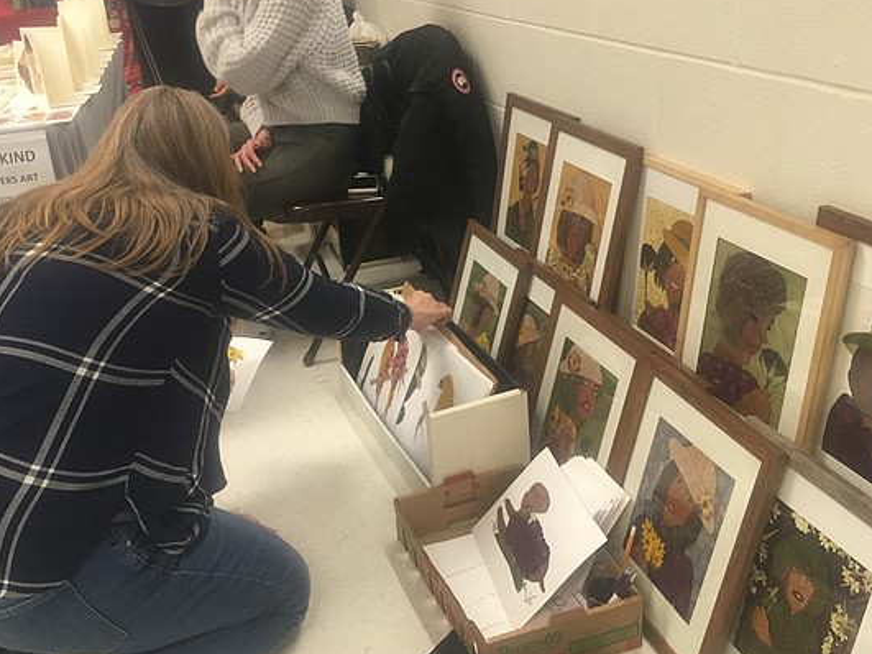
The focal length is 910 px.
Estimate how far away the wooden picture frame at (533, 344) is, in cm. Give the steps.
Endpoints: (533, 261), (533, 409)
Actual span ≈ 31.6 cm
Span in the image = 409 - 261 = 148 px
Distance = focal length · actual span / span in the image = 910 · 31.6 / 148 = 194.3 cm
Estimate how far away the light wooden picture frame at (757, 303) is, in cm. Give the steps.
Endpoints: (783, 213), (742, 415)
Actual span ≈ 29.3 cm
Span in the image = √((783 - 742)² + (415 - 213)²) = 206 px
Distance = focal length · actual span / span in the image = 910 · 29.3 / 206 = 129.4 cm
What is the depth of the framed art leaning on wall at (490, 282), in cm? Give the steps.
Endpoints: (470, 222), (499, 359)
Actual span ≈ 32.7 cm
Span in the image = √((499 - 470)² + (359 - 222)²) = 140 px
Distance = focal length · actual span / span in the image = 910 · 32.7 / 140 = 212.6 cm
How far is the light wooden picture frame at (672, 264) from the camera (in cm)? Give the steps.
Endpoints: (704, 174), (633, 327)
Actual span ≈ 30.9 cm
Span in the image = √((704 - 633)² + (327 - 174)²) = 169 px
Distance = focal length · actual span / span in the image = 910 · 30.9 / 169 = 166.4 cm
